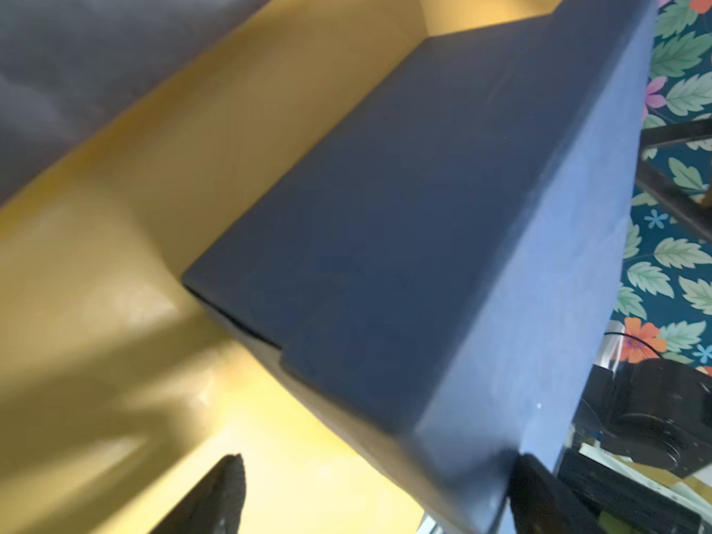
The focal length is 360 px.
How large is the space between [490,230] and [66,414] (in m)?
0.10

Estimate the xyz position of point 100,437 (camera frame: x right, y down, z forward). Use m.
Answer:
(-0.059, 0.038, 0.088)

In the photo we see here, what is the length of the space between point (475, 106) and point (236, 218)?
2.81 inches

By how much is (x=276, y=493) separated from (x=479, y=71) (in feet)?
0.49

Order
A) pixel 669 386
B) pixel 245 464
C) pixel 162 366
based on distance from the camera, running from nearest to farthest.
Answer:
pixel 162 366 < pixel 245 464 < pixel 669 386

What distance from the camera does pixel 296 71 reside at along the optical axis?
103 millimetres

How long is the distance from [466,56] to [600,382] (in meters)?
0.34

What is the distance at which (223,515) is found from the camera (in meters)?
0.08

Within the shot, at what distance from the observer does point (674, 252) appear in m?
0.52

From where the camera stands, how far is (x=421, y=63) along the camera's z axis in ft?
0.41

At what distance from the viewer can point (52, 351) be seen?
0.08m

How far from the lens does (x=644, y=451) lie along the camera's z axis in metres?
0.28

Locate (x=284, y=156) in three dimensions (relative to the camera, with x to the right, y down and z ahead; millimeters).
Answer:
(-21, -30, 107)

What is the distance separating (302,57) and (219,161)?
1.49 inches

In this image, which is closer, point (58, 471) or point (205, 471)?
point (58, 471)

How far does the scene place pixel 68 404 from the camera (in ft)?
0.27

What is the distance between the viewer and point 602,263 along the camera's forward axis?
119 mm

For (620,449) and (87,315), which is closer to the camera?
(87,315)

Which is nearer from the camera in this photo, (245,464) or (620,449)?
(245,464)

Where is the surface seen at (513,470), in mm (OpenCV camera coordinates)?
(42, 50, 90)

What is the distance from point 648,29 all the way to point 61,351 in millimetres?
165

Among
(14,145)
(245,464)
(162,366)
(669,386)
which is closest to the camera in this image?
(14,145)

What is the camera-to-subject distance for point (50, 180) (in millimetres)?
74
